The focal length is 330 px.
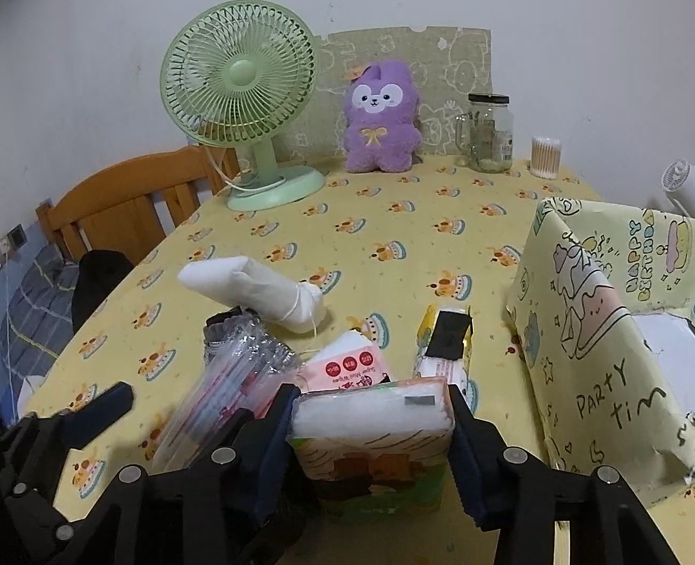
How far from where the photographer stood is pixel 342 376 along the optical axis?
0.601 ft

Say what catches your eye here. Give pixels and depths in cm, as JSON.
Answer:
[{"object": "yellow pack", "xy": [445, 347], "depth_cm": 15.1}, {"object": "pink wipes pack", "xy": [344, 366], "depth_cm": 18.7}, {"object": "wooden chair", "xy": [121, 198], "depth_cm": 77.1}, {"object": "green fan", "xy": [238, 102], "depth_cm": 36.8}, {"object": "swab tub", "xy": [546, 156], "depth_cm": 47.1}, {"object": "green-printed tissue pack", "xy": [371, 422], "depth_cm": 9.7}]

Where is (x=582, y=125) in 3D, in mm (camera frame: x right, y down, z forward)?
(491, -353, 510)

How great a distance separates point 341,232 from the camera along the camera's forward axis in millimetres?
382

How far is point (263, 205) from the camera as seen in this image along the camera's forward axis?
493mm

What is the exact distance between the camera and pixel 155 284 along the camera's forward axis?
355mm

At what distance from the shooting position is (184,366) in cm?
23.6

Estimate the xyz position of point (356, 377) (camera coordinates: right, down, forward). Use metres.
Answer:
(0.005, 0.055, 0.185)

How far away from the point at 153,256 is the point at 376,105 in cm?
43.7

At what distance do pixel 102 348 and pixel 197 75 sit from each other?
0.349 metres

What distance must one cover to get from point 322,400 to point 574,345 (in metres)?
0.106

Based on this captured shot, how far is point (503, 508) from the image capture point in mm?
56

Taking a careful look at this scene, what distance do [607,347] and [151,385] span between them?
0.292 meters

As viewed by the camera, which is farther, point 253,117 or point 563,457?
point 253,117

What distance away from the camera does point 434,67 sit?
529mm

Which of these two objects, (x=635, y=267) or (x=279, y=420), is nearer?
(x=279, y=420)

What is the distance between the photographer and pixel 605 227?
159 mm

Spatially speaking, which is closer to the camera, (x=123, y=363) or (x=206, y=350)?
(x=206, y=350)
